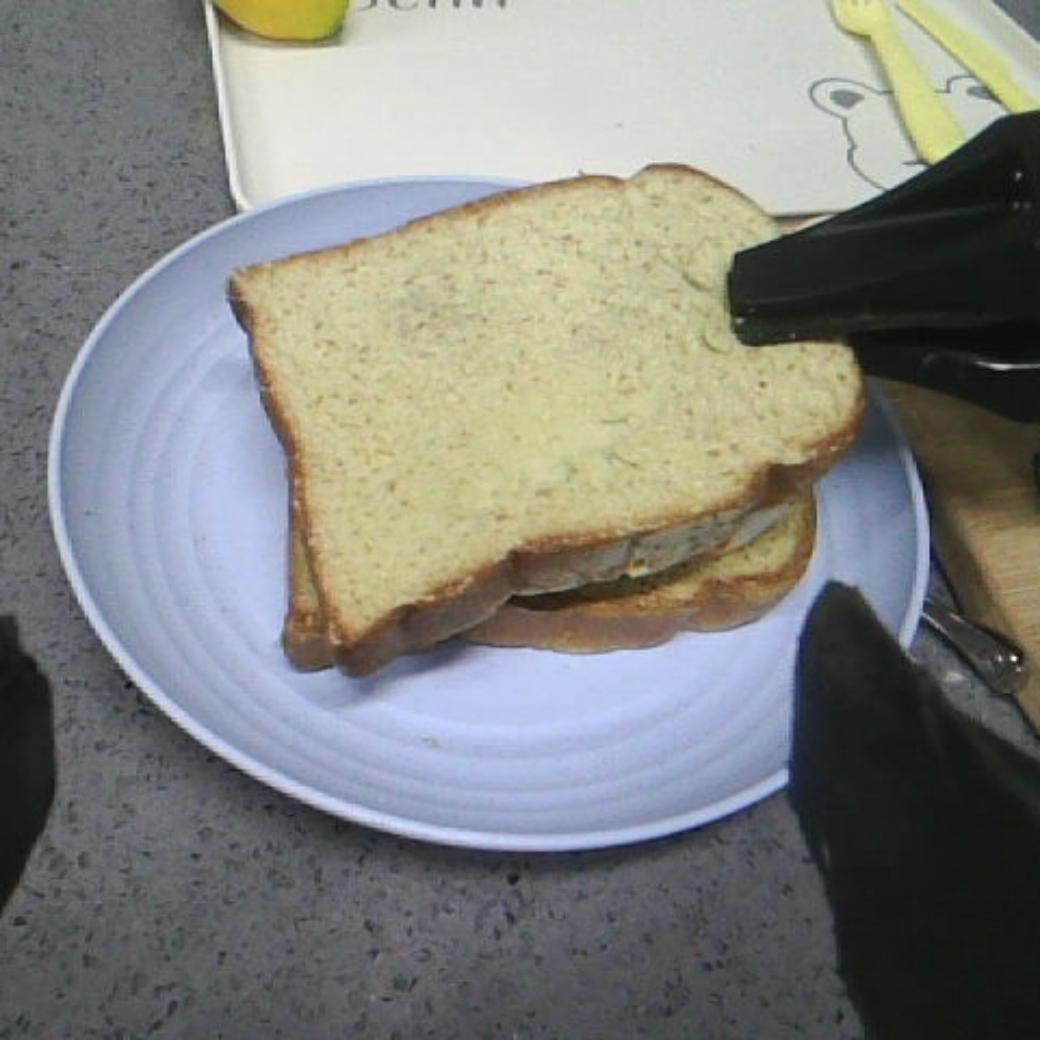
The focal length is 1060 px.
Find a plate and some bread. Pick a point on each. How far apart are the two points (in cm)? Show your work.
Plate: pixel (464, 746), depth ≈ 24.7 cm
Bread: pixel (514, 395), depth ≈ 25.2 cm
Offset in the image plane ≈ 8.3 cm
Depth offset = 25.2 - 24.7 = 0.5 cm
Total distance = √(offset in the image plane² + depth offset²) = √(8.3² + 0.5²) = 8.3 cm
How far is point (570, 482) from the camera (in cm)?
23.8
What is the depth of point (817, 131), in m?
0.447
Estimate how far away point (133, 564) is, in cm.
26.0
